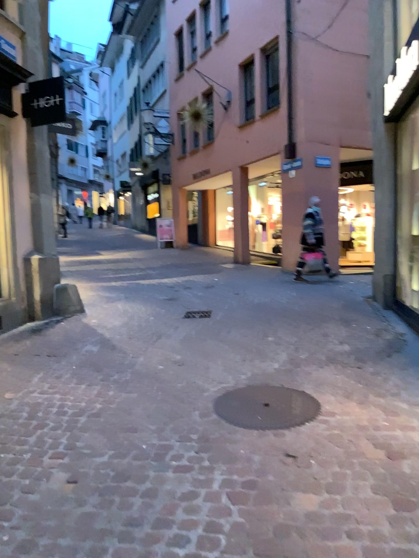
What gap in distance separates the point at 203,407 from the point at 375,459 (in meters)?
1.18

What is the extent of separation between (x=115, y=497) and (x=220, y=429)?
2.67 feet

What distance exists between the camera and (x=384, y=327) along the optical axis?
4.93 m

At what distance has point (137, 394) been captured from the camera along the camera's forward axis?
3.39 m

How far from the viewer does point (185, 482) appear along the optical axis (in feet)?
7.40

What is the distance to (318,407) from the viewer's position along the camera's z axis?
3.00m

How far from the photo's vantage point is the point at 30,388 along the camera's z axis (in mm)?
3600

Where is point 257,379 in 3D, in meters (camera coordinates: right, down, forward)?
(0.38, 0.82, 3.59)

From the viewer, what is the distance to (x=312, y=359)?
3967 millimetres

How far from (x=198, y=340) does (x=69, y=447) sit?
83.3 inches

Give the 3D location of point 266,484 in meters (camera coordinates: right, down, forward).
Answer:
(0.27, 1.00, 2.19)

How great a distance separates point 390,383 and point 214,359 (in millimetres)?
1469

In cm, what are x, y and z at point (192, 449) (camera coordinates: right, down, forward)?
(-9, 98, 257)

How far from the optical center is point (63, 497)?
2186 mm

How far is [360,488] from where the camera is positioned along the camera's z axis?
210 centimetres

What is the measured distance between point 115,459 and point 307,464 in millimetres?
1010

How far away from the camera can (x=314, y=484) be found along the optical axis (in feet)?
7.09
